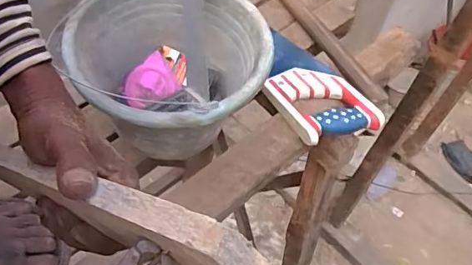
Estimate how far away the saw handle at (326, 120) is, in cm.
71.4
